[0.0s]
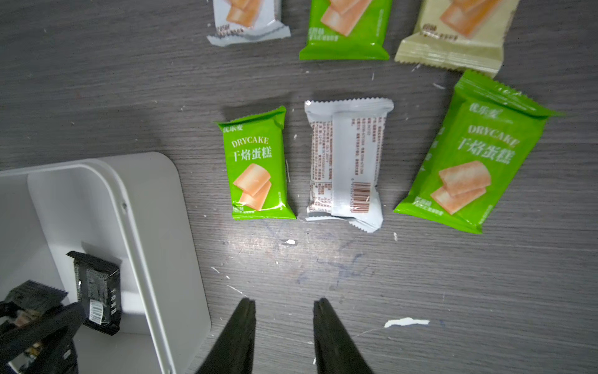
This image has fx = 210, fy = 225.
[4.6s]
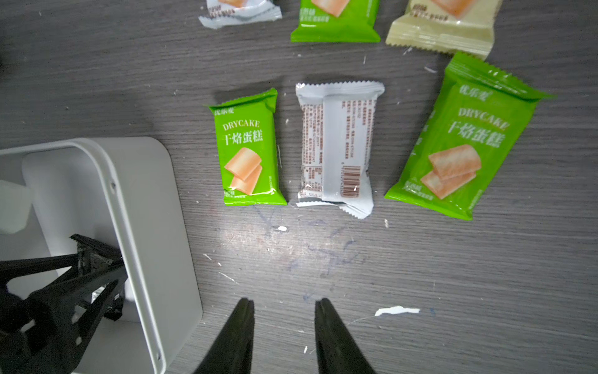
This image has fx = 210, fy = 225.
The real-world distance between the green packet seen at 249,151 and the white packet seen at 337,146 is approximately 6 centimeters.
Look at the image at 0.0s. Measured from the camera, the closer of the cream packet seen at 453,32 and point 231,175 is the cream packet seen at 453,32.
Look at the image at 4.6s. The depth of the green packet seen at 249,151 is 15 centimeters.
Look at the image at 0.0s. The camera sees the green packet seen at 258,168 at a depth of 15 centimeters.
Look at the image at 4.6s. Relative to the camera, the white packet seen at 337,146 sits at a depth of 14 centimeters.
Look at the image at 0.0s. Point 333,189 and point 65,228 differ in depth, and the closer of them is point 333,189.
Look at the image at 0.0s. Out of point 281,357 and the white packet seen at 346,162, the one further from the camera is point 281,357.
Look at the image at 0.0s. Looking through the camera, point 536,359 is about 16 centimeters away.
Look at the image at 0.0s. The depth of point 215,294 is 21 centimeters.
